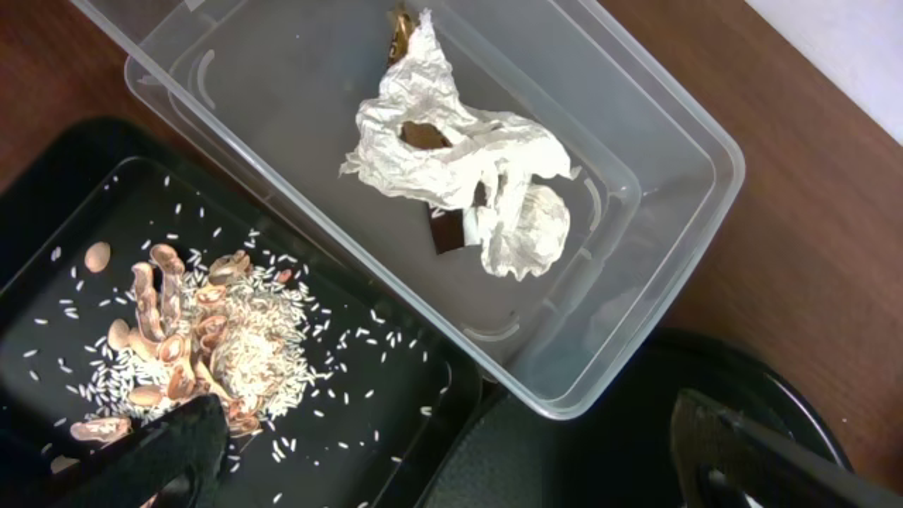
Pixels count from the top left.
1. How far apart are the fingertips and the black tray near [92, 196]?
287 mm
